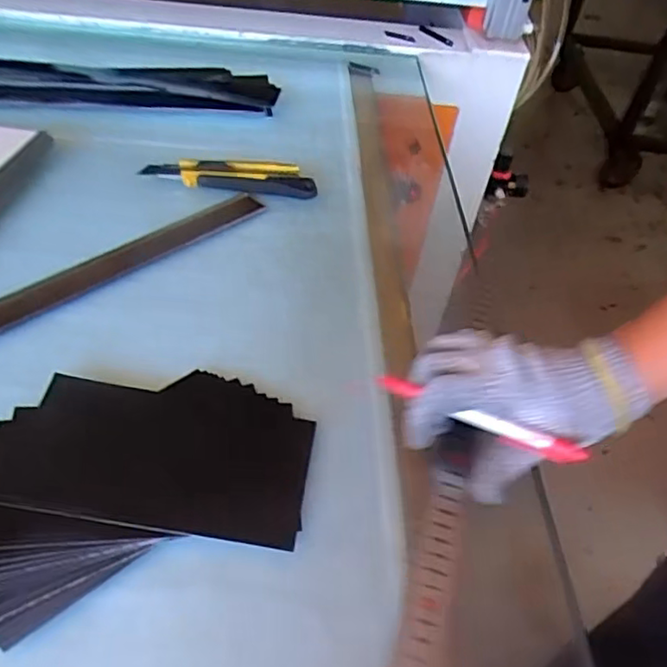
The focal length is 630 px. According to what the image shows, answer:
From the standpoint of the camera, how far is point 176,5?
932 millimetres

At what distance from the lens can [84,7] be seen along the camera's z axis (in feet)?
3.17

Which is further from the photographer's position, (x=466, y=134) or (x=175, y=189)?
(x=466, y=134)

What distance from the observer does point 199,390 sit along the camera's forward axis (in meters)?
0.44

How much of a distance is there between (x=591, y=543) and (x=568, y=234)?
1184 mm

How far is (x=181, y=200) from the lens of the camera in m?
0.62

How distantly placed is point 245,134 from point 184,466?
470mm

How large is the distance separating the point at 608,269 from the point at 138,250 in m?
1.85

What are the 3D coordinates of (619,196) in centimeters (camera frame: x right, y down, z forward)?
(103.4, -49.4, 227.7)

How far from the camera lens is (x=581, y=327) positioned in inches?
78.70

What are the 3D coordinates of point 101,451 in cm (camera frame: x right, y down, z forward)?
(-14.5, 7.4, 39.5)

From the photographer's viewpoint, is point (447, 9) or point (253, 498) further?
point (447, 9)

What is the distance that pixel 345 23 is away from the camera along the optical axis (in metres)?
0.92

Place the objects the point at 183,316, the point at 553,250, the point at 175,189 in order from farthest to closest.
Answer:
the point at 553,250 > the point at 175,189 > the point at 183,316

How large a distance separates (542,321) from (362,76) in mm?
1251

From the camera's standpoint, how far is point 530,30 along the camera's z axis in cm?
89.3

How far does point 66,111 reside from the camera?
0.71 metres

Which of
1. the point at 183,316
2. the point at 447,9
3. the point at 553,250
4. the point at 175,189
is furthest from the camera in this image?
the point at 553,250

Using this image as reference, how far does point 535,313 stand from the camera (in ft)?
6.30

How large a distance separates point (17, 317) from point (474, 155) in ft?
2.46

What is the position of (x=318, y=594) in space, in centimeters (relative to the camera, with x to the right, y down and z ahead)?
(-0.9, 14.8, 35.7)

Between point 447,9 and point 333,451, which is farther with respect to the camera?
point 447,9

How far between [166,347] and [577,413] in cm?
29.3
